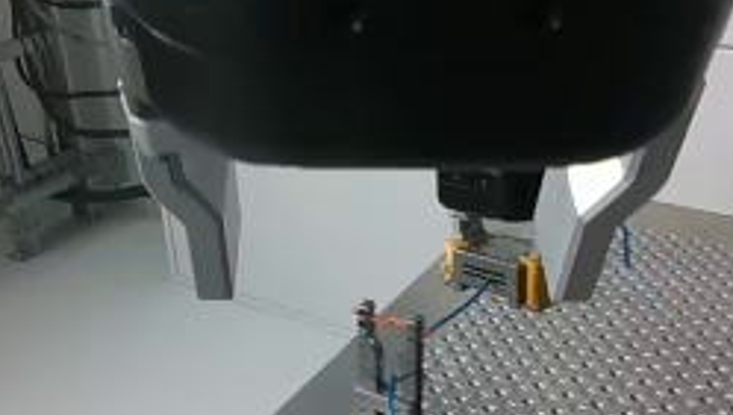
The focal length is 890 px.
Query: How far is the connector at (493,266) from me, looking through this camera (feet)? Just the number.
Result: 1.7
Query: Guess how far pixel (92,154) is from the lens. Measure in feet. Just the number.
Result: 7.5
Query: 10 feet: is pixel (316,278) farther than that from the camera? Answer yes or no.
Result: No.
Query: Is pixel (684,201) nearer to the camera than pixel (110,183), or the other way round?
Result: pixel (684,201)
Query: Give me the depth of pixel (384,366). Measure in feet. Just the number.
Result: 1.4
